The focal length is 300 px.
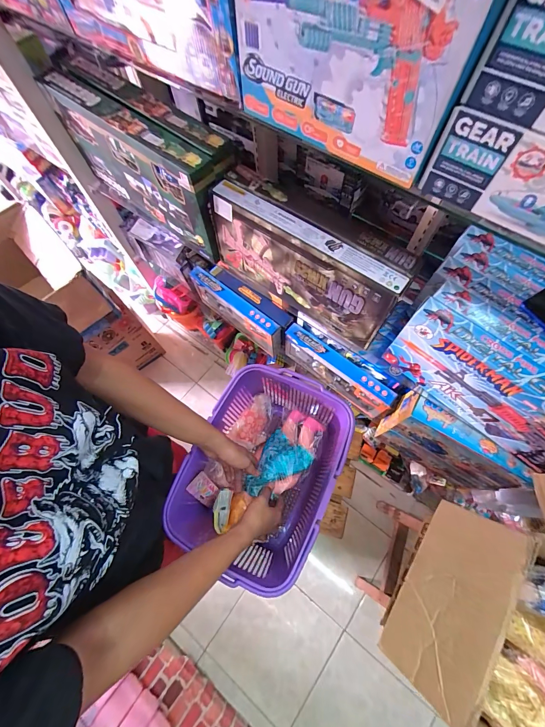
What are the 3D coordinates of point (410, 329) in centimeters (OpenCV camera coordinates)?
(25.2, -6.2, 55.0)

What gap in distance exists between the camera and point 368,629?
1.147 meters

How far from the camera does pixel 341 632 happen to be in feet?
3.814

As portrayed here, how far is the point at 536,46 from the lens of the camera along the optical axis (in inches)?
8.51

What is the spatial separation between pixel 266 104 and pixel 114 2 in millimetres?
262

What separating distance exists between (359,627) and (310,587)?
215 millimetres

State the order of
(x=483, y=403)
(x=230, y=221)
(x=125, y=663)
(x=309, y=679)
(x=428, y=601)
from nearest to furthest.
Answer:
1. (x=125, y=663)
2. (x=428, y=601)
3. (x=483, y=403)
4. (x=230, y=221)
5. (x=309, y=679)

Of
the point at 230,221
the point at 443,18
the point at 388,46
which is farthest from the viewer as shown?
the point at 230,221

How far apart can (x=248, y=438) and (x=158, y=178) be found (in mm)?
632

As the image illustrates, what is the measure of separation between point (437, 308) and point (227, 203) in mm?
452

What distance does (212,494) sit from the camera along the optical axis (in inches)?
28.49

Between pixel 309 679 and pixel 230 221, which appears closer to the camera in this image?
pixel 230 221

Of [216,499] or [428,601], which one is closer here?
[428,601]

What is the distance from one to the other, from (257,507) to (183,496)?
159 millimetres

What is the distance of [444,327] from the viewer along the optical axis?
50.4 cm

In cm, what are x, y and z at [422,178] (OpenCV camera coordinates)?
(16.3, -20.1, 32.6)

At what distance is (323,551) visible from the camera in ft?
4.259

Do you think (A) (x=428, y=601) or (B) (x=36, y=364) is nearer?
(B) (x=36, y=364)

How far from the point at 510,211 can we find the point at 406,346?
1.049ft

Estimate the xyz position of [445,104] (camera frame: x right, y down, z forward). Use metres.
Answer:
(0.155, -0.231, 0.268)

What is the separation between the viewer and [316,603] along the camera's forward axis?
1213 mm

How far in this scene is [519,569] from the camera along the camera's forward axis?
41.2 centimetres

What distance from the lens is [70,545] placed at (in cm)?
28.6
